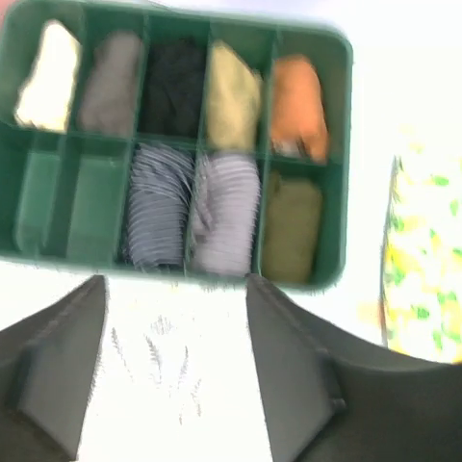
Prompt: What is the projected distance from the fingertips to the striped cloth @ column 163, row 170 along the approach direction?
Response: 17.6 cm

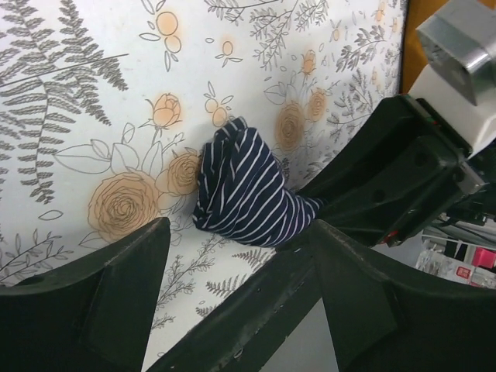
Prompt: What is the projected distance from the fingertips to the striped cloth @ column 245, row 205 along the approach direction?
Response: 2.3 cm

